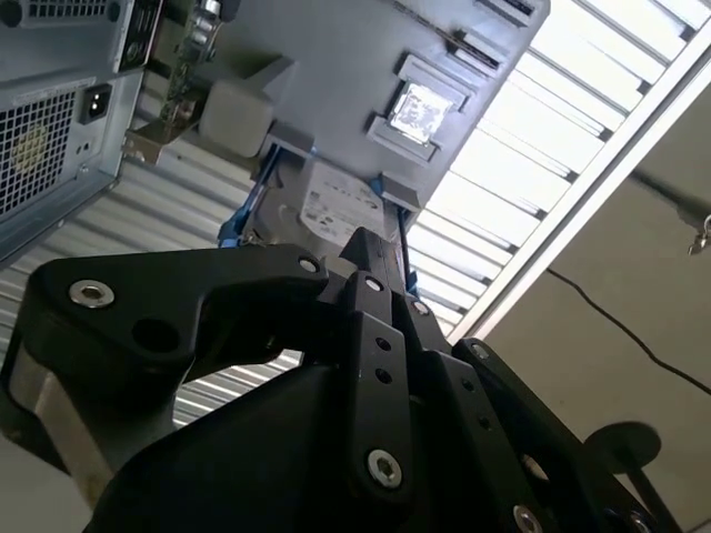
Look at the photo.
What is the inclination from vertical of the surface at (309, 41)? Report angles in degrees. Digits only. 88
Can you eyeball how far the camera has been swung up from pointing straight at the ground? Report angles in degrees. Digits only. 31
